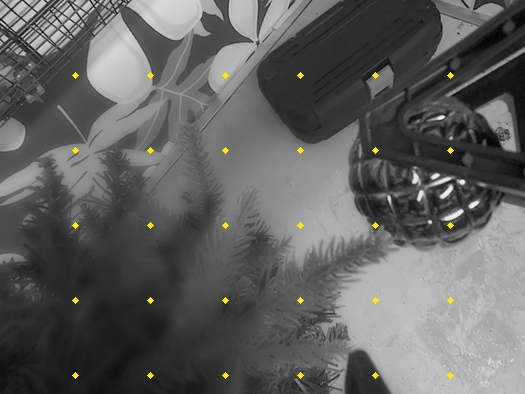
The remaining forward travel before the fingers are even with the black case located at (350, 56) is 43 centimetres.
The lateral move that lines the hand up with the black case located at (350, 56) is 8 centimetres right.
